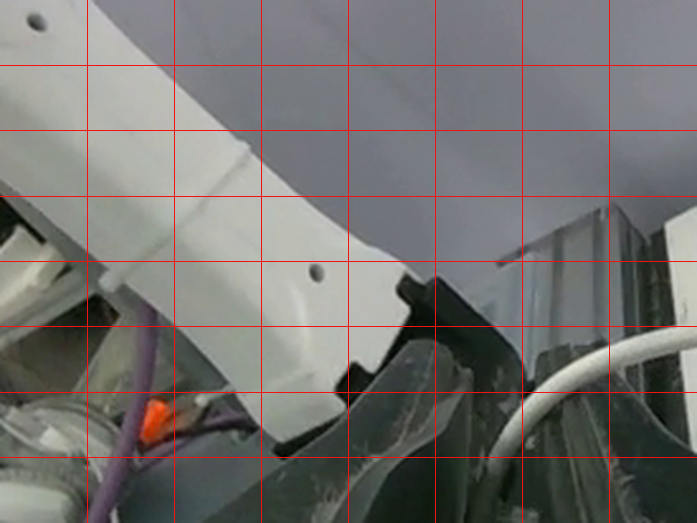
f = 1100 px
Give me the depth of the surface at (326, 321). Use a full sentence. The image puts the surface at (326, 321) at a depth of 38.9 cm.
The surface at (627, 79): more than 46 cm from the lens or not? Yes
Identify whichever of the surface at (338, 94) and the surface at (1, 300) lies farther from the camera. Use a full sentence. Of the surface at (338, 94) and the surface at (1, 300), the more distant from the viewpoint is the surface at (1, 300).
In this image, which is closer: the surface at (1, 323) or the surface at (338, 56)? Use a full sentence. Between the surface at (1, 323) and the surface at (338, 56), the one that comes first in depth is the surface at (338, 56).
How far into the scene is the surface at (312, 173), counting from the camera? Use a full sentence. The surface at (312, 173) has a depth from the camera of 72.2 cm.
